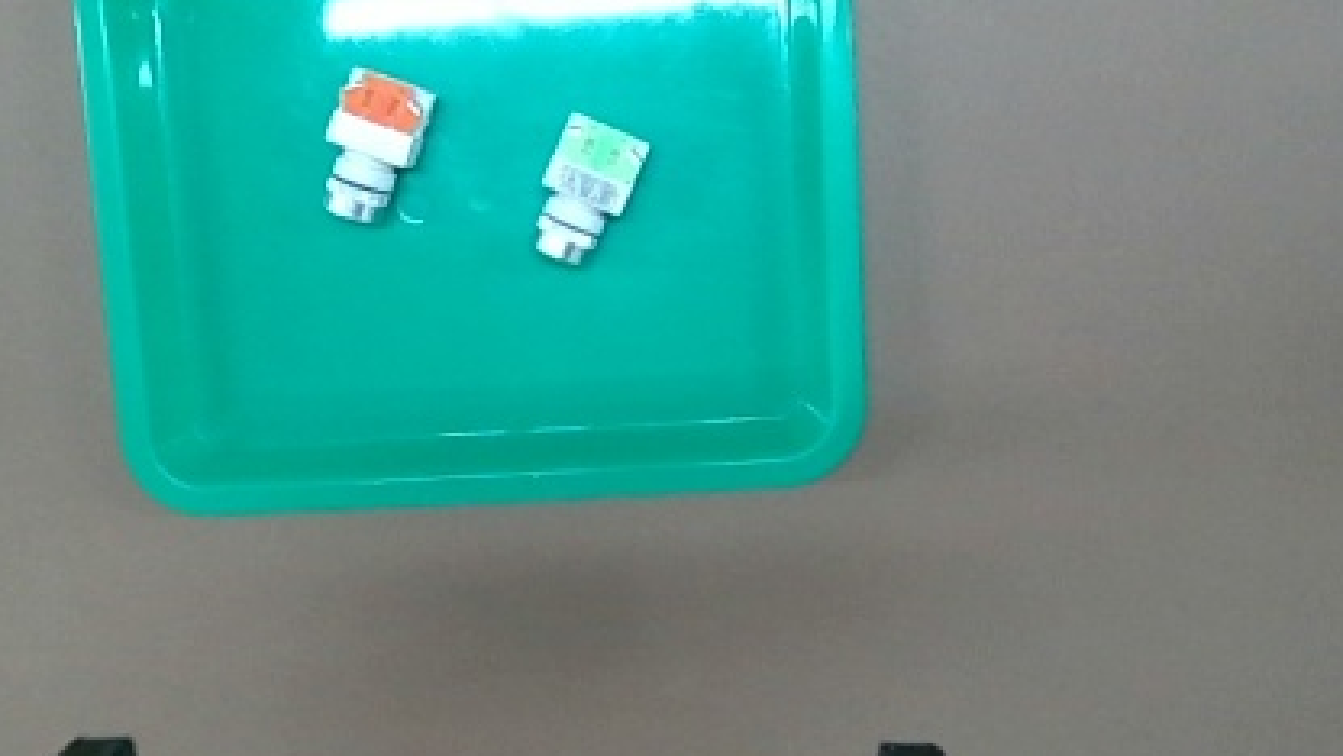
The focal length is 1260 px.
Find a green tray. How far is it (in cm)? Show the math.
Location: (311, 363)
Edges: (97, 223), (857, 172)
Apparent size = √((857 - 97)² + (223 - 172)²) = 762 px
Real size ≈ 33.0 cm
Distance = focal length × real size / apparent size = 1260 × 33.0 / 762 = 54.6 cm
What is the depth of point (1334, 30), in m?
0.550
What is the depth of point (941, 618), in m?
0.587
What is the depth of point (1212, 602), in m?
0.582
